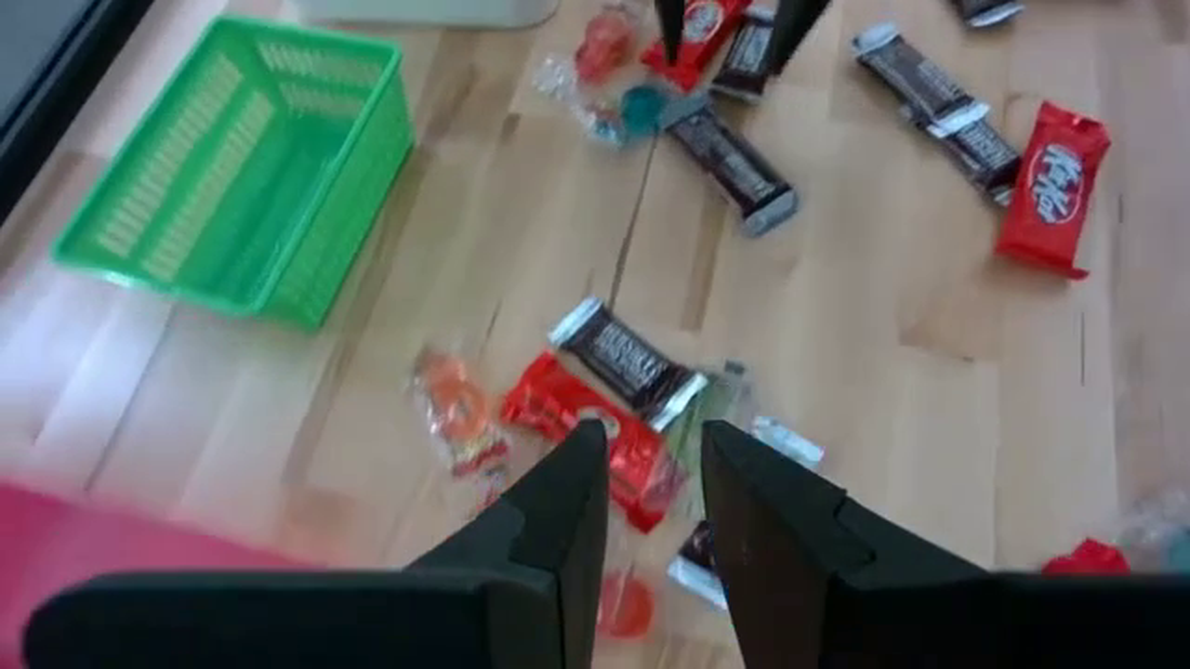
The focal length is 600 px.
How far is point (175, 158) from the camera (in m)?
0.302
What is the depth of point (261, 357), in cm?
29.9
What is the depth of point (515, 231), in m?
0.313
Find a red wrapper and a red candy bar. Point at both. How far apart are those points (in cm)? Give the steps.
Red wrapper: pixel (1068, 145), depth ≈ 28.3 cm
Red candy bar: pixel (551, 400), depth ≈ 26.3 cm
Gap in the image plane ≈ 27.1 cm
Depth gap = 28.3 − 26.3 = 2.0 cm
Total distance = √(gap in the image plane² + depth gap²) = √(27.1² + 2.0²) = 27.2 cm
